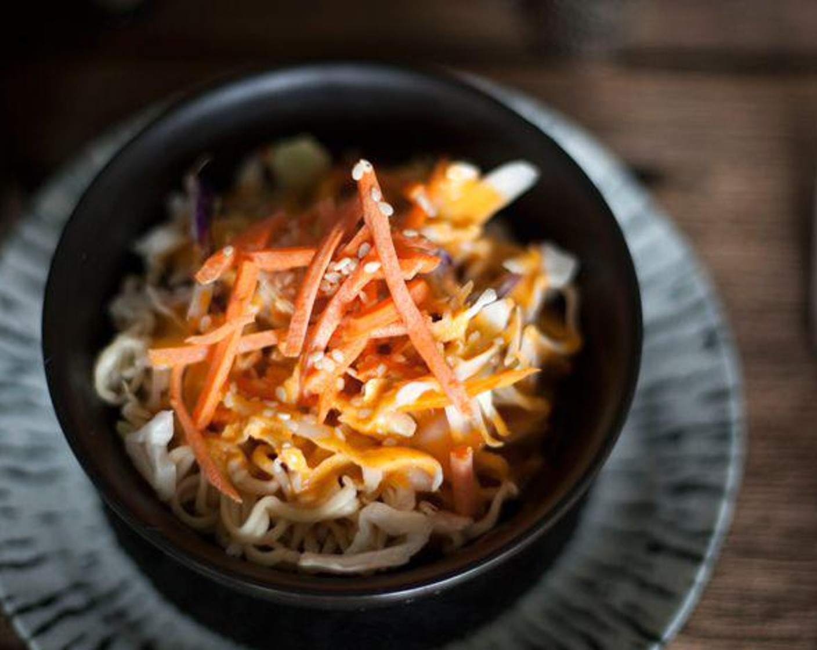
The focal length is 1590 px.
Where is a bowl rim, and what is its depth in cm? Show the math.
Pixel: (397, 575)
Endpoints: (295, 68), (384, 603)
Apparent size = √((384 - 295)² + (603 - 68)²) = 542 px
True size ≈ 11.8 cm
Depth = focal length × true size / apparent size = 1590 × 11.8 / 542 = 34.6 cm
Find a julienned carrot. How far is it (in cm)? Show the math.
Pixel: (404, 295)
Endpoints: (354, 170), (474, 423)
Apparent size = √((474 - 354)² + (423 - 170)²) = 280 px
True size ≈ 6.2 cm
Depth = focal length × true size / apparent size = 1590 × 6.2 / 280 = 35.2 cm
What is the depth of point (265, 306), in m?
0.368
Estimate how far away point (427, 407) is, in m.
0.356
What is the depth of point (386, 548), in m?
0.357
